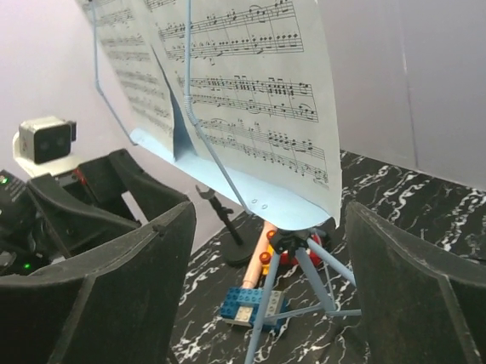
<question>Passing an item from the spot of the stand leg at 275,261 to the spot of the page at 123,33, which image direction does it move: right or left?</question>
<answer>Left.</answer>
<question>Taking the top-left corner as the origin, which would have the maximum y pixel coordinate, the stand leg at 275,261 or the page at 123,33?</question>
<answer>The stand leg.</answer>
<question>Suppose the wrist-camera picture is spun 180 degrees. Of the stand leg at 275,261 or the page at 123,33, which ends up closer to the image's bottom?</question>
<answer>The page.</answer>
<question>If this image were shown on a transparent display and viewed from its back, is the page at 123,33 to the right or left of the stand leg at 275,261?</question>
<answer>Right.</answer>
